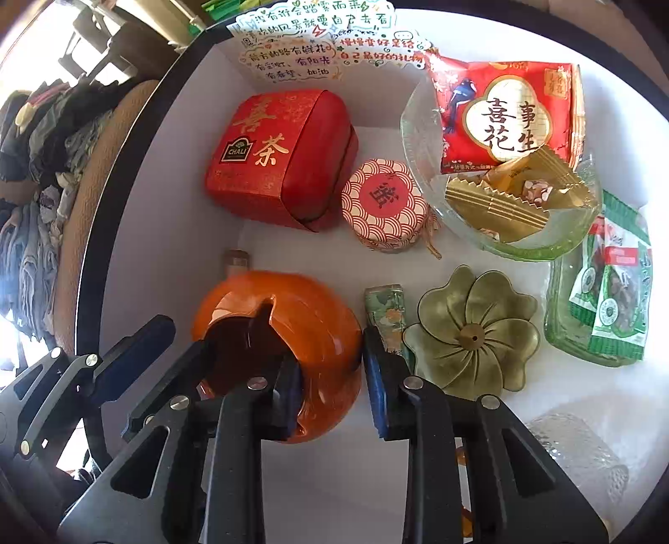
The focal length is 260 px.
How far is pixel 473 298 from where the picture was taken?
13.1 centimetres

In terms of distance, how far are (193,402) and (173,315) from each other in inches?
3.70

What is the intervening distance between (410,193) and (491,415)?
99mm

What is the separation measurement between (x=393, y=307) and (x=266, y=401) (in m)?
0.089

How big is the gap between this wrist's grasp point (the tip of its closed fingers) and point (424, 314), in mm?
53

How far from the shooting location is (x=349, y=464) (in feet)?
0.460

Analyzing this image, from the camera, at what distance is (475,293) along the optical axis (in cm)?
13.1

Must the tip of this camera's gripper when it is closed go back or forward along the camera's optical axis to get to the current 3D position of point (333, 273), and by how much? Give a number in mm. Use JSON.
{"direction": "forward", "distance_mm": 33}

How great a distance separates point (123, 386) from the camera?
7.9 centimetres

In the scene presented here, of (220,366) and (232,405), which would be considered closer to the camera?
(232,405)

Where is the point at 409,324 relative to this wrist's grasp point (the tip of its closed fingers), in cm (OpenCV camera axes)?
(4.2, -0.6, 1.2)

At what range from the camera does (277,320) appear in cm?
9.5

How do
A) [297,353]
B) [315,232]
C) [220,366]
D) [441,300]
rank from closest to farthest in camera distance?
[297,353] < [220,366] < [441,300] < [315,232]

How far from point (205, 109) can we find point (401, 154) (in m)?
0.129

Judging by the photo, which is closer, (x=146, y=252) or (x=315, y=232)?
(x=146, y=252)

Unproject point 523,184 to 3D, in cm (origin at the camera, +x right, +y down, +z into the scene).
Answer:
(7.9, -3.5, 8.1)

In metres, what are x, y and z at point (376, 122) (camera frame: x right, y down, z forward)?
(0.030, -0.103, 0.159)

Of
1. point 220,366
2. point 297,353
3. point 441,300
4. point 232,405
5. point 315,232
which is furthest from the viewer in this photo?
point 315,232

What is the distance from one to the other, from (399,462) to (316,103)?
0.219 m

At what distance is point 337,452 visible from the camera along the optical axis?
0.144m

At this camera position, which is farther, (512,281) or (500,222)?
(512,281)

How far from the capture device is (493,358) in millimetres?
123

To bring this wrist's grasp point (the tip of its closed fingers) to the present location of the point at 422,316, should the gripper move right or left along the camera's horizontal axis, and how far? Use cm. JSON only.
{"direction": "right", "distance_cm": 4.9}

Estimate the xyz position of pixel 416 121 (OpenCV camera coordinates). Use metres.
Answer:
(0.034, -0.060, 0.089)

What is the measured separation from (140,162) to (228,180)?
0.167 ft

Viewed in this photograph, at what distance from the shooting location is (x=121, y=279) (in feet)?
0.336

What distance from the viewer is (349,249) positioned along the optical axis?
161 millimetres
